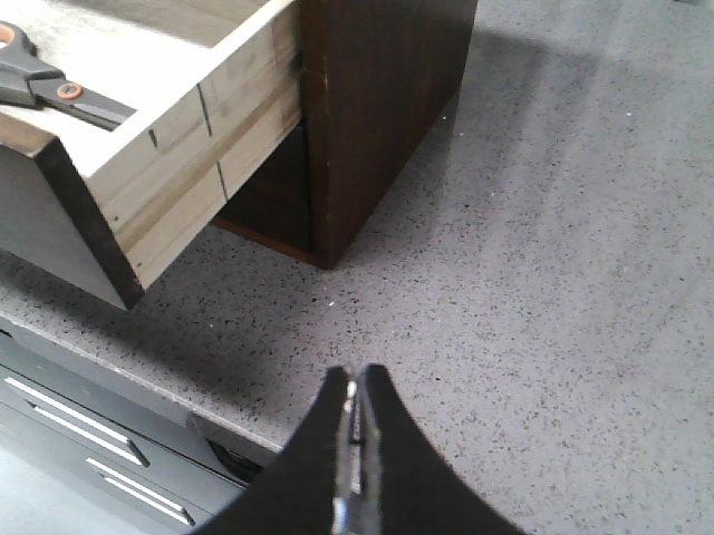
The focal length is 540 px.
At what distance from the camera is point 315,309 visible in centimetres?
33.9

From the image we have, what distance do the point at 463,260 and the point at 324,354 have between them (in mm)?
116

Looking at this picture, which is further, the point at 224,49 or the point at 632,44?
the point at 632,44

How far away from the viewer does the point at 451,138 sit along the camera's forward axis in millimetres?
450

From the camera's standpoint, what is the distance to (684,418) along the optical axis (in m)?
0.298

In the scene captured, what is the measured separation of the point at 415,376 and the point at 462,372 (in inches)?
1.07

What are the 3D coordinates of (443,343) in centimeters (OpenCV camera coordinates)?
(4.9, 5.3, 32.5)

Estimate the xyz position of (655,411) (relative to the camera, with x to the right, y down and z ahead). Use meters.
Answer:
(0.160, 0.085, 0.300)

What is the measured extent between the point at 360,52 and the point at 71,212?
0.164m

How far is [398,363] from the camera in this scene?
317 millimetres

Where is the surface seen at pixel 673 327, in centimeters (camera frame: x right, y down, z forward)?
(19.0, 4.4, 33.6)

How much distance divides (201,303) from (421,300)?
138 millimetres

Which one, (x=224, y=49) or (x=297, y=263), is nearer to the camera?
(x=224, y=49)

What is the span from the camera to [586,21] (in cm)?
58.1

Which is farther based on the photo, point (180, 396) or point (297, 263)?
point (297, 263)

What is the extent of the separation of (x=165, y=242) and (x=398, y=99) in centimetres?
19.8

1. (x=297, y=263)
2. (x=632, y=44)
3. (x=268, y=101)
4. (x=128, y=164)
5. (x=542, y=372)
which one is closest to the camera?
(x=128, y=164)

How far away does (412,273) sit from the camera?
358 mm

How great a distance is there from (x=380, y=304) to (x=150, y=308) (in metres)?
0.142

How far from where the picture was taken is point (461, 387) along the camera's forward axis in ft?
1.011

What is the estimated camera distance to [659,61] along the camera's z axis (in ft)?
1.748

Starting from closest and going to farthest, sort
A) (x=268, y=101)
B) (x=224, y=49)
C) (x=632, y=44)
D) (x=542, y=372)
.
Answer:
(x=224, y=49)
(x=268, y=101)
(x=542, y=372)
(x=632, y=44)

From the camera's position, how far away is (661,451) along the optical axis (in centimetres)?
28.6
